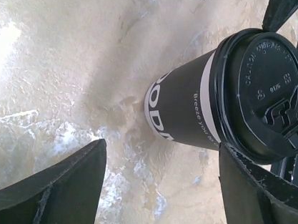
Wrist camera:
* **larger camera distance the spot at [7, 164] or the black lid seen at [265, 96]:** spot at [7, 164]
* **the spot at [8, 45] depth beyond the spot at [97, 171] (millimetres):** 70
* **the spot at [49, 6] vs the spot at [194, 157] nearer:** spot at [49, 6]
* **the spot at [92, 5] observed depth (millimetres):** 236
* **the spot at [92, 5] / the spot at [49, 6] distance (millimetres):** 35
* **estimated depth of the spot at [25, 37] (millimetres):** 210
